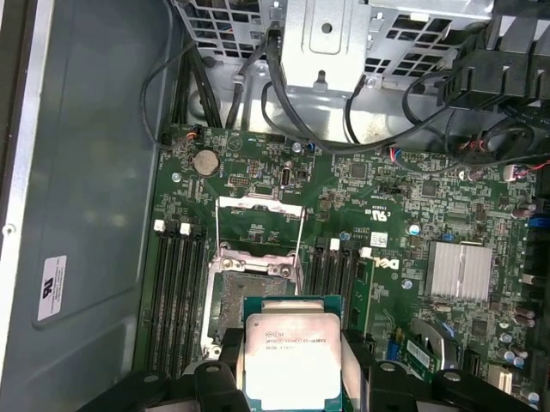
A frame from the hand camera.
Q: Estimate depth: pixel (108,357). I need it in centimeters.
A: Roughly 24.3 cm.
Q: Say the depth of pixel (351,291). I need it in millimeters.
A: Depth: 266 mm.
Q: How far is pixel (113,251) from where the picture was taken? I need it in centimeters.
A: Its depth is about 22.7 cm.
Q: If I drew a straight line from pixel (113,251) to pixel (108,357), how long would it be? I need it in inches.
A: Best guess: 3.2 in.
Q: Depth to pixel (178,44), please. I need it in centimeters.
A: That's 28.1 cm.
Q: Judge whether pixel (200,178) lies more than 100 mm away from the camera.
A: Yes.
